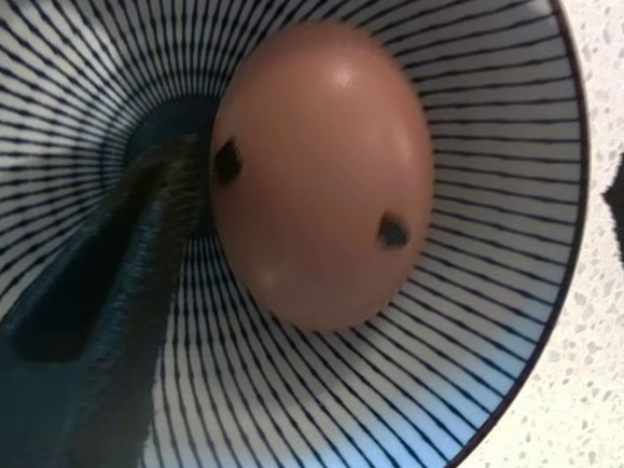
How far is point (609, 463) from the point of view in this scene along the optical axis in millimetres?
219

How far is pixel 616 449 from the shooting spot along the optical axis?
219mm

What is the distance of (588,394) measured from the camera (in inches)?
8.24

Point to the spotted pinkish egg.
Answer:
(321, 176)

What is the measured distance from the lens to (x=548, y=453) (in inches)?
8.18

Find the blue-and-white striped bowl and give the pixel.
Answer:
(24, 31)

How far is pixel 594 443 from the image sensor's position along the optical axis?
0.704 ft
